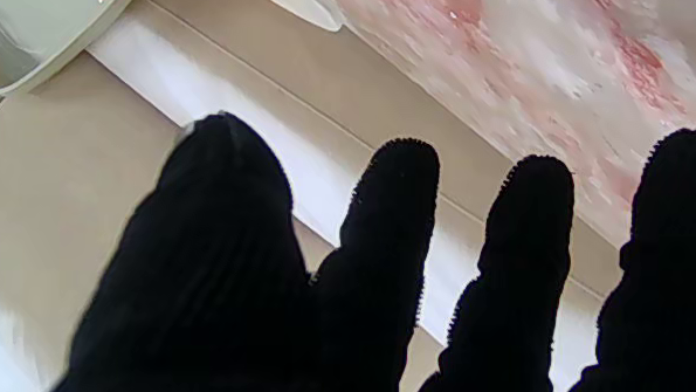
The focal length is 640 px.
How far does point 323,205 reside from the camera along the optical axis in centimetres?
50.6

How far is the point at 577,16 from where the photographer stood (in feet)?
0.781

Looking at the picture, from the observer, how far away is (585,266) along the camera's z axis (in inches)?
18.33

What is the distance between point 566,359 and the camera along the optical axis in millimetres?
467

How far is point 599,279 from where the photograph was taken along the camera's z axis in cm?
46.3

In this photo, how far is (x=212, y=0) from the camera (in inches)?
22.29

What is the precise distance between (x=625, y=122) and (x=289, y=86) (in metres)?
0.321

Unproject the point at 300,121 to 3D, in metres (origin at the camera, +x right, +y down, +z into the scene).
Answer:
(-0.037, -0.063, 0.527)

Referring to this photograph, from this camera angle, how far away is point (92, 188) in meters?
0.543

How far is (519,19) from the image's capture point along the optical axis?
0.903 ft

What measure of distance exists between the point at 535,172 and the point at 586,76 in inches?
6.20

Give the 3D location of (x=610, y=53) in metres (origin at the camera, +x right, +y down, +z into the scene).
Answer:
(0.104, -0.056, 0.241)

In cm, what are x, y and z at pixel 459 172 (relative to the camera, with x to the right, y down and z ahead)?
(9.1, -2.0, 51.0)

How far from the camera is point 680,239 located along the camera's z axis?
108mm
